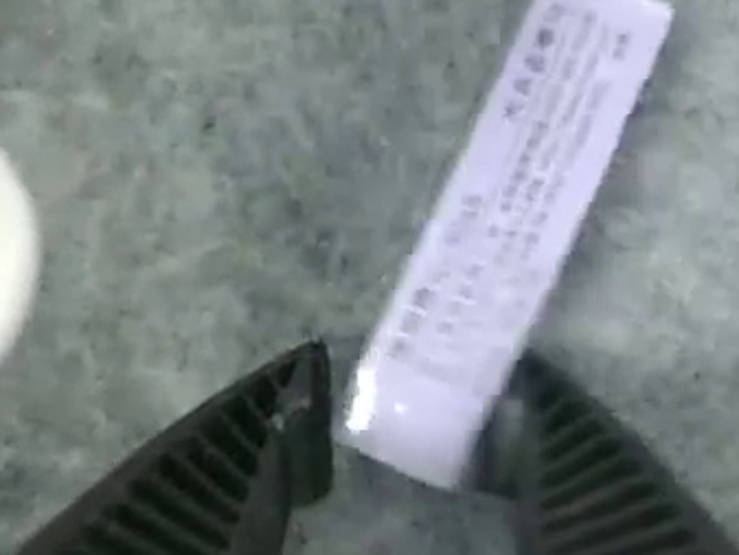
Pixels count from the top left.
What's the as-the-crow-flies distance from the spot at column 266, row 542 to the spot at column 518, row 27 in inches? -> 2.8 inches
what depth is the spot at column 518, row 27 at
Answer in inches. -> 4.9 inches
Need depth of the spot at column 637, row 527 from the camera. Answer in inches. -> 3.8 inches
